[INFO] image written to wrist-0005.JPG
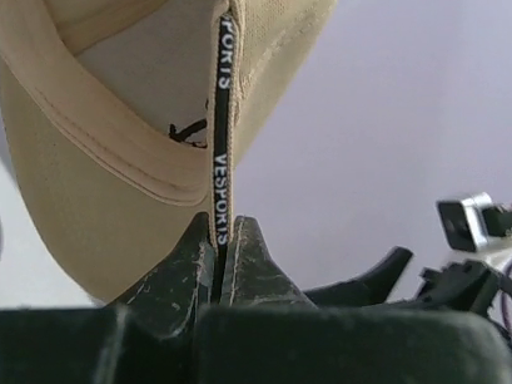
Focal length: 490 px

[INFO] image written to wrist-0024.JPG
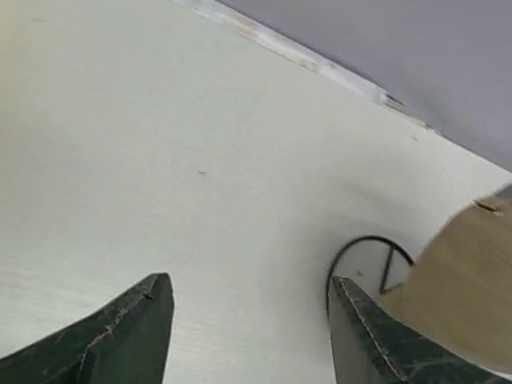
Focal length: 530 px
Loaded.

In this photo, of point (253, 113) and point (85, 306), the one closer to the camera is point (85, 306).
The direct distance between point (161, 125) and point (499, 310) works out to 0.335 m.
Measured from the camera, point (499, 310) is 0.381 m away.
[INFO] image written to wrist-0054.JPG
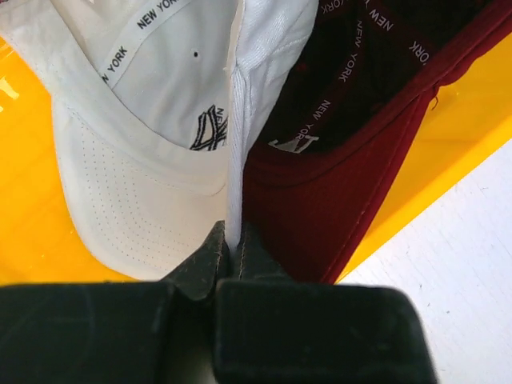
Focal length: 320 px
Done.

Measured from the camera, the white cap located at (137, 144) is 0.208 m away.
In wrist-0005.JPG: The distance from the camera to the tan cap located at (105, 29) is 0.214 m.
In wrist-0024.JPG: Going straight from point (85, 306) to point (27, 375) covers 0.375 m.
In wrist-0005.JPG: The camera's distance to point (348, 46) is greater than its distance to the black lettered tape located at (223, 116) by 0.543 m.
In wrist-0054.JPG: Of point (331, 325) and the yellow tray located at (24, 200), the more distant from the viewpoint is the yellow tray located at (24, 200).
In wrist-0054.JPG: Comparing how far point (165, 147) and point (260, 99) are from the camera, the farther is point (165, 147).
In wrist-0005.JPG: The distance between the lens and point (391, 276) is 0.407 m.
